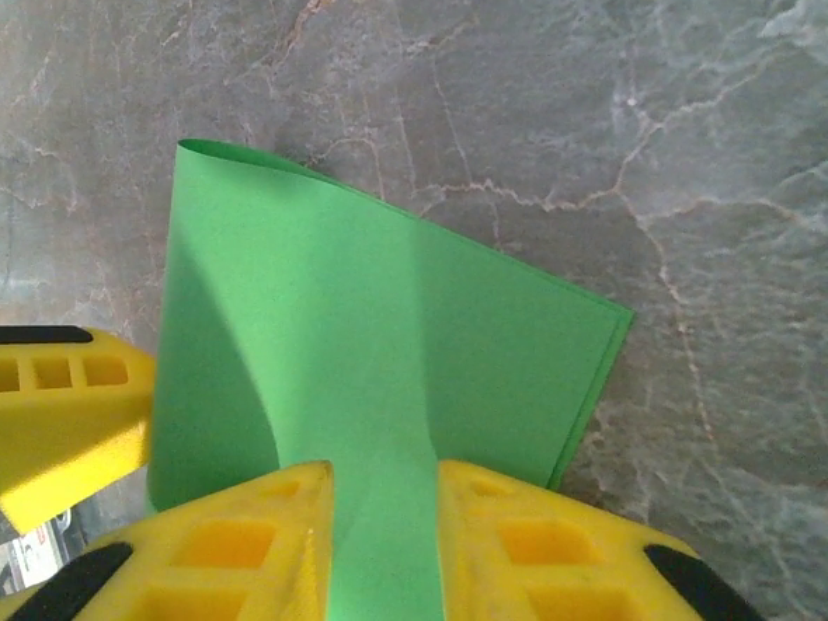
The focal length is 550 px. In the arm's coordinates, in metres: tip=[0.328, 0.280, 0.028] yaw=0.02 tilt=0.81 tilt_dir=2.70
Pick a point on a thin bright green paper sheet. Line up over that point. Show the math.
Thin bright green paper sheet: pixel (340, 330)
Spot straight below the gripper: (416, 470)
Gap right in the image ≈ -0.018 m
Gap up in the image ≈ 0.023 m
Image right, in the arm's axes = (cos(yaw), sin(yaw)) = (cos(0.02), sin(0.02)) = (1.000, 0.020)
Image up, in the arm's axes = (-sin(yaw), cos(yaw)) = (-0.020, 1.000)
Move = gap right · image right + gap up · image up = -0.018 · (1.000, 0.020) + 0.023 · (-0.020, 1.000) = (-0.018, 0.023) m
Target = tip + move = (0.328, 0.280) + (-0.018, 0.023) = (0.310, 0.303) m
Length of the move = √((-0.018)² + 0.023²) = 0.029 m
Lined up before moving (within 0.02 m)? 0.029 ≥ 0.02, so no
